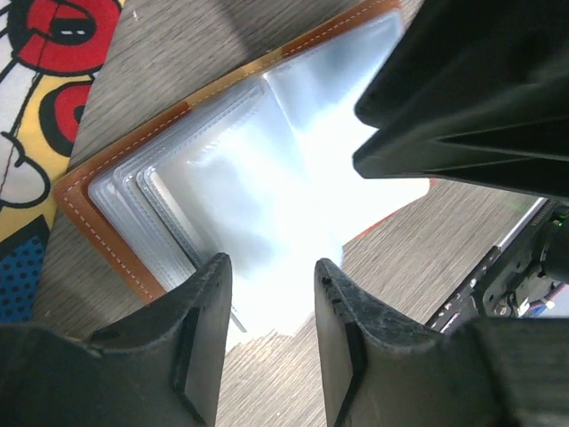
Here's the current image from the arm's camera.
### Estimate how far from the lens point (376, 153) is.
Looks like 0.123 m.

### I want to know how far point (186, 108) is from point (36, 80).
Looks like 0.048 m.

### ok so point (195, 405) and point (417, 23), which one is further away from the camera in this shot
Probably point (417, 23).

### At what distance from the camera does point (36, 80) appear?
Its depth is about 0.114 m.

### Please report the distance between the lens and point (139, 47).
0.131 m from the camera.

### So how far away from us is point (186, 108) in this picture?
It's 0.143 m away.

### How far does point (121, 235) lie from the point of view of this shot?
Estimated at 0.135 m.

